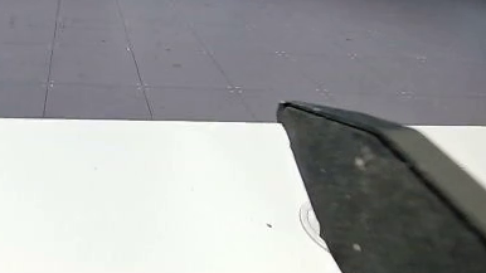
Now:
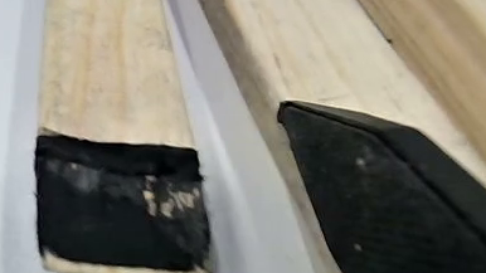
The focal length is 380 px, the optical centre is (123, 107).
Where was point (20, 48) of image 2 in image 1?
out of view
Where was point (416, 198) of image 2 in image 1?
on the gripper
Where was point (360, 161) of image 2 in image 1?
on the gripper
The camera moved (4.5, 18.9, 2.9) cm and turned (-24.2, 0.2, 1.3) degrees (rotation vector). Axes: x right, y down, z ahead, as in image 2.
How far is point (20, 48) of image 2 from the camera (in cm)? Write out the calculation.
In image 1: out of view, so can't triangulate
Depth by eye: about 13.8 cm
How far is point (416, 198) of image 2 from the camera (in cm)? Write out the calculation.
In image 1: it moves with the camera, so can't triangulate
Depth by eye: about 5.7 cm
